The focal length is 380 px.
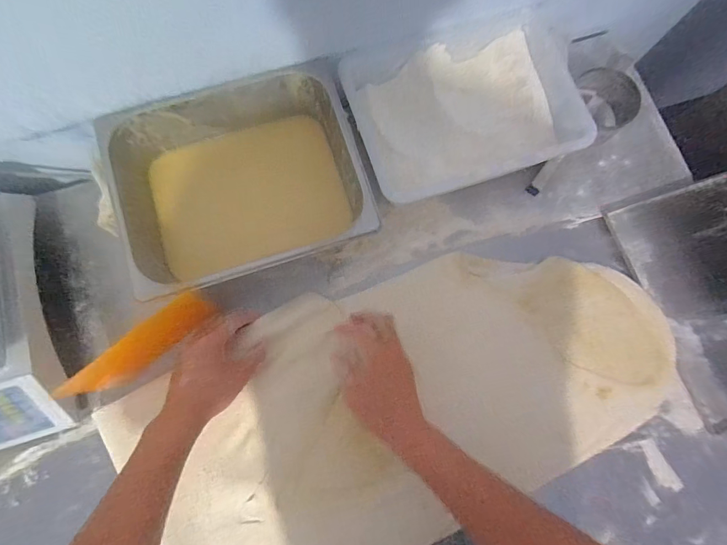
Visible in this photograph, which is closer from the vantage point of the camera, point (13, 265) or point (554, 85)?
point (13, 265)

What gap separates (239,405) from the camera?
1.654 feet

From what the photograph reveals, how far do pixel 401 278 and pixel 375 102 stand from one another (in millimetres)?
271

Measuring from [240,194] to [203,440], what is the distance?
359 mm

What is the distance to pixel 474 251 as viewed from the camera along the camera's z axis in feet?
1.944

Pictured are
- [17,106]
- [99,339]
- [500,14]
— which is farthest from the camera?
[500,14]

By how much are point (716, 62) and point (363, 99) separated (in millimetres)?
716

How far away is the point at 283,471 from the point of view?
497mm

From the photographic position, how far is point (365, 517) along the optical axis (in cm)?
50.9

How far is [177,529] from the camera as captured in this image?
1.538 ft

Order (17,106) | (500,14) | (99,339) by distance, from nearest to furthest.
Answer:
(17,106) < (99,339) < (500,14)

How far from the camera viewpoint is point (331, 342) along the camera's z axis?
53.1cm

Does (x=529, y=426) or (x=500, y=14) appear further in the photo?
(x=500, y=14)

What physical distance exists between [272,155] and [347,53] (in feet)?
0.605

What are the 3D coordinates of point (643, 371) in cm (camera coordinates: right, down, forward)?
(40.5, 14.3, 57.0)

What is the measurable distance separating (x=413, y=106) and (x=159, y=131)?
0.377 meters

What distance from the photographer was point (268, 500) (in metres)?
0.488

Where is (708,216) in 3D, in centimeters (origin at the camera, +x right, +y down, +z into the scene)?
(54.6, -8.9, 62.7)

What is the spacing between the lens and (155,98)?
0.499m

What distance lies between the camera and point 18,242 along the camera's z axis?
1.594 feet

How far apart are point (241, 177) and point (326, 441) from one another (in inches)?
16.22

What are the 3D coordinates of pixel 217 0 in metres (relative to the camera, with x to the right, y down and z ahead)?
(-0.180, -0.334, 0.463)

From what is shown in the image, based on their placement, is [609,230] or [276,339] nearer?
[276,339]
